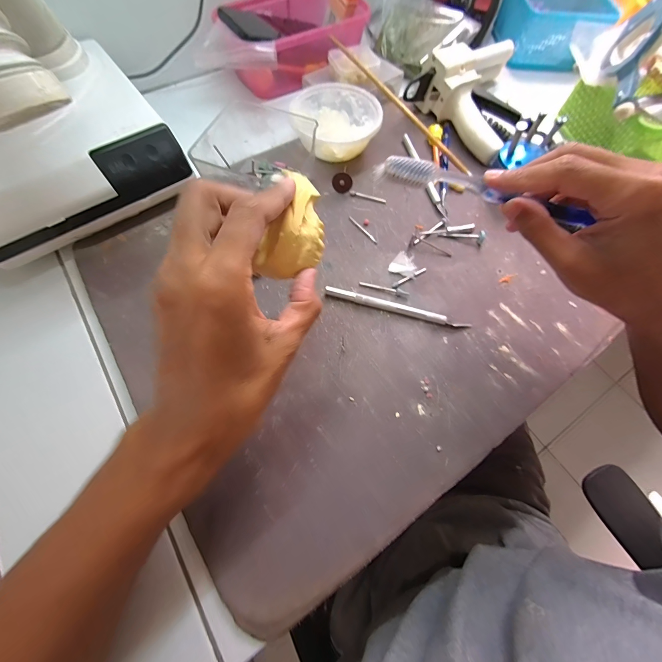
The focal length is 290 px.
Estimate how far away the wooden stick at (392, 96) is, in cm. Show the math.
Opposite edges: (330, 35), (468, 175)
True size across the view ≈ 23.6 cm
Apparent size = √((468 − 330)² + (175 − 35)²) = 197 px
Distance from the camera = focal length × true size / apparent size = 290 × 23.6 / 197 = 34.7 cm
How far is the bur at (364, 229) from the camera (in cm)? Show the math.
Opposite edges: (348, 217), (377, 243)
True size across the view ≈ 4.2 cm
Apparent size = √((377 − 348)² + (243 − 217)²) = 39 px
Distance from the camera = focal length × true size / apparent size = 290 × 4.2 / 39 = 31.2 cm
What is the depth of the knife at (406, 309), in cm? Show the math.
Opposite edges: (324, 290), (470, 327)
True size across the view ≈ 14.2 cm
Apparent size = √((470 − 324)² + (327 − 290)²) = 151 px
Distance from the camera = focal length × true size / apparent size = 290 × 14.2 / 151 = 27.3 cm
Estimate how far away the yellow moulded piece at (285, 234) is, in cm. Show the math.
Opposite edges: (304, 175), (268, 278)
True size across the view ≈ 6.8 cm
Apparent size = √((304 − 268)² + (278 − 175)²) = 109 px
Distance from the camera = focal length × true size / apparent size = 290 × 6.8 / 109 = 18.1 cm
